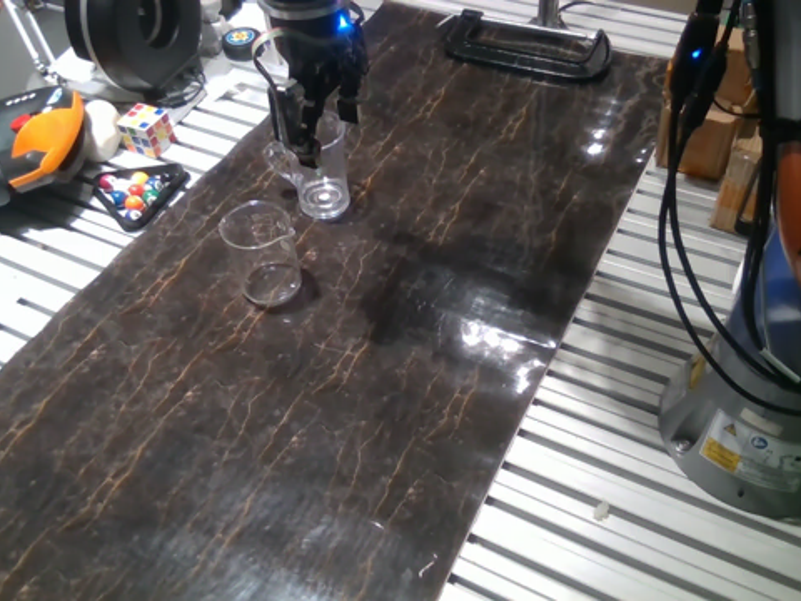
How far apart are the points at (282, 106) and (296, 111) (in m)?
0.014
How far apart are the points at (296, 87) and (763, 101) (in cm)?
42.6
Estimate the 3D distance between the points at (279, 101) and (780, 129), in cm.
44.5
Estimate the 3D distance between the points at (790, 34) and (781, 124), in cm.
5.5
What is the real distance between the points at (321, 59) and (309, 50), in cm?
1.4
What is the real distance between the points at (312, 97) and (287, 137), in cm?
4.8
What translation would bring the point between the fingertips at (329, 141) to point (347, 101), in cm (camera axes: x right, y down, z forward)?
2.0, -4.5, 0.5
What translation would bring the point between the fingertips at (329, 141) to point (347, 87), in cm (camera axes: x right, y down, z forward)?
2.1, -5.7, -0.6
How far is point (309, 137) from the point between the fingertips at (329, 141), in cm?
6.6
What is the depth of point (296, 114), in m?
0.742
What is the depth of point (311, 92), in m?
0.757
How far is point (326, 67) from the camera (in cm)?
76.6
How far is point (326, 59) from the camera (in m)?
0.729
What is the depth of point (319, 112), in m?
0.771
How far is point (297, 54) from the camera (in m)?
0.723
